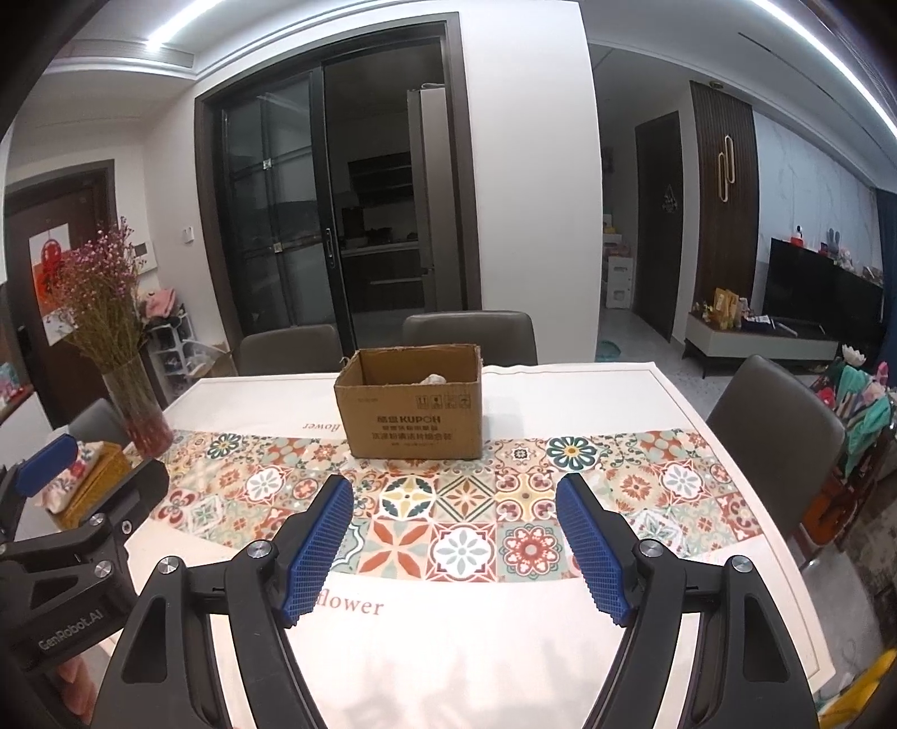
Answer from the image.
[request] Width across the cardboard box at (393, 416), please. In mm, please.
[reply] Somewhere near 229 millimetres.
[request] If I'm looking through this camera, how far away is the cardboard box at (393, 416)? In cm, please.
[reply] Close to 54.1 centimetres.
